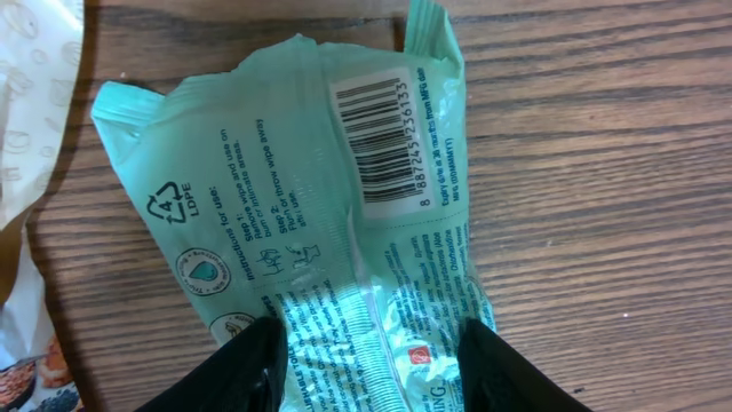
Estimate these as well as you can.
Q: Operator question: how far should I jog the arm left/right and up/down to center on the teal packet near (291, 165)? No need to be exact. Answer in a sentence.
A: Before approaching the teal packet, the arm must first move 15 mm left and 46 mm up.
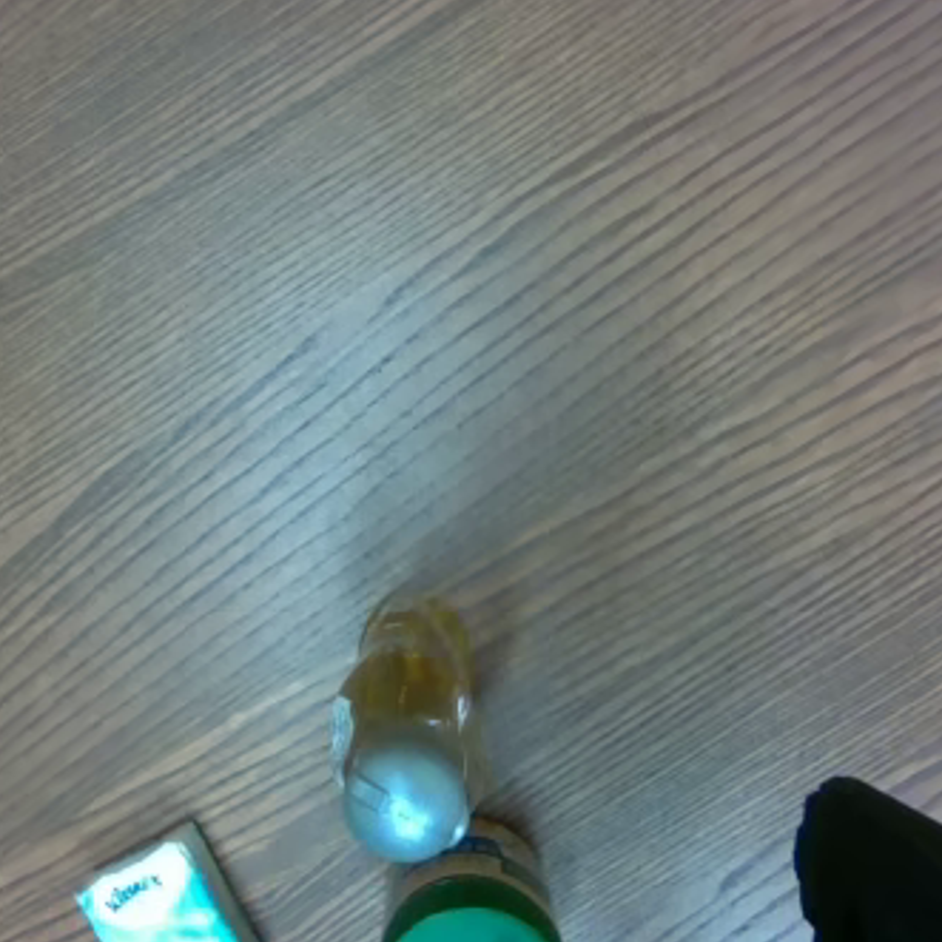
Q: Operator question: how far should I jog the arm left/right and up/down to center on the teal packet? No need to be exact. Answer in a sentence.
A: Before approaching the teal packet, the arm must first move 83 mm left and 245 mm down.
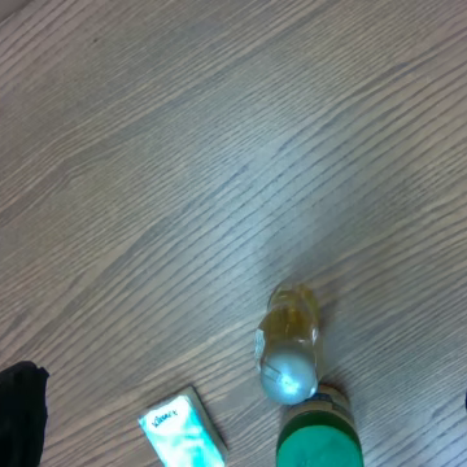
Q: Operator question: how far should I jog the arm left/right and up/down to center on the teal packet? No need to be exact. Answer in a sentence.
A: Before approaching the teal packet, the arm must first move 83 mm left and 245 mm down.
